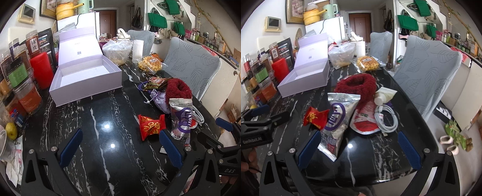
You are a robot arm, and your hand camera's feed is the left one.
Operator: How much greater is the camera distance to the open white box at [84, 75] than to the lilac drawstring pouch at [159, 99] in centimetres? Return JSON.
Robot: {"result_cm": 14}
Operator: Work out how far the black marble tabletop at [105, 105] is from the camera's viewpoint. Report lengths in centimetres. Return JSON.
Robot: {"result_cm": 24}
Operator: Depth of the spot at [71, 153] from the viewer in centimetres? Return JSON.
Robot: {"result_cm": 7}
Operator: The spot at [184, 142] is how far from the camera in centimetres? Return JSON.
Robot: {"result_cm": 13}
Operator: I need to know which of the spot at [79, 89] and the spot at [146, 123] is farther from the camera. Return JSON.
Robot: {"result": "spot at [79, 89]"}
